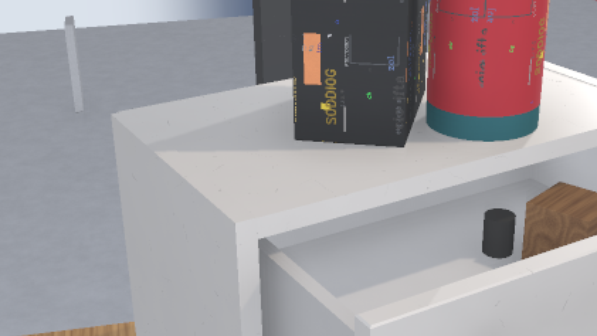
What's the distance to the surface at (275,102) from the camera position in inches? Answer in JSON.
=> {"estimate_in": 23.7}
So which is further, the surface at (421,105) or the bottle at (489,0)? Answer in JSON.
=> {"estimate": "surface at (421,105)"}
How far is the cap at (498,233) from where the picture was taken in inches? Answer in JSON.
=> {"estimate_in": 21.8}
